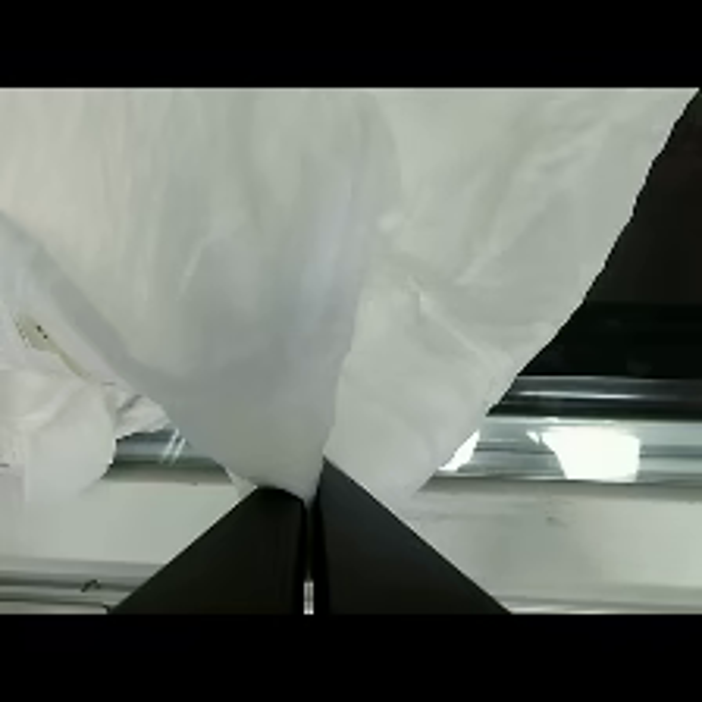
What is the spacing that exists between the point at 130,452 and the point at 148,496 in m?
0.03

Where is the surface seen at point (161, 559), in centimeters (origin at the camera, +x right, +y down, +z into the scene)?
(-9.1, 10.8, 45.6)

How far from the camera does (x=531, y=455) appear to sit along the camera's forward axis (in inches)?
15.71

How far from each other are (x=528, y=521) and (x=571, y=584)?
5.2cm

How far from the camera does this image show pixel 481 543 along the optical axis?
42.3 centimetres

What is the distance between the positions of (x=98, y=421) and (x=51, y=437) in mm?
25

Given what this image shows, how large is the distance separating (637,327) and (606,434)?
6.1 centimetres

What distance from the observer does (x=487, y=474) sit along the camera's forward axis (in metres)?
0.41

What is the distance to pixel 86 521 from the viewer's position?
451 millimetres

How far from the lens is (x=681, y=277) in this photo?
34.7cm

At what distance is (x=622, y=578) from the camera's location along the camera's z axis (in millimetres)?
423

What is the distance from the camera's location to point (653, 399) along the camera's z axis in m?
0.38

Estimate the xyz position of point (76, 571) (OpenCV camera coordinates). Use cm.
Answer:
(-14.8, 11.9, 46.8)

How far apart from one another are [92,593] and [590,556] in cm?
31.1

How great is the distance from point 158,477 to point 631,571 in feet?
0.93

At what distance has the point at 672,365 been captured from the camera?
368 millimetres

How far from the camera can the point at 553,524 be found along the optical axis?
413mm

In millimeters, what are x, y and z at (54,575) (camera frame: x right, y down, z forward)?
(-163, 122, 472)
